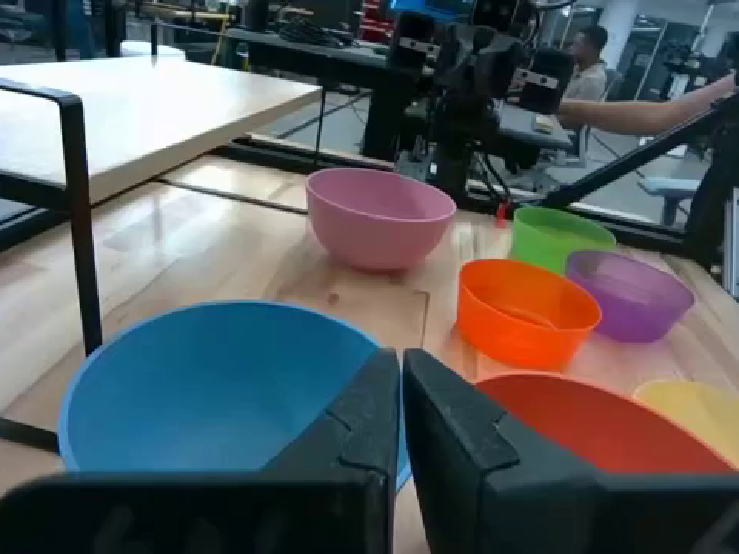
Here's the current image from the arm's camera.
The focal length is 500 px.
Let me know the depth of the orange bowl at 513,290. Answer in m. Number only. 0.466
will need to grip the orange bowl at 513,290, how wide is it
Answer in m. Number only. 0.099
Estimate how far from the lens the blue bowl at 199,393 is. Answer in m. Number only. 0.270
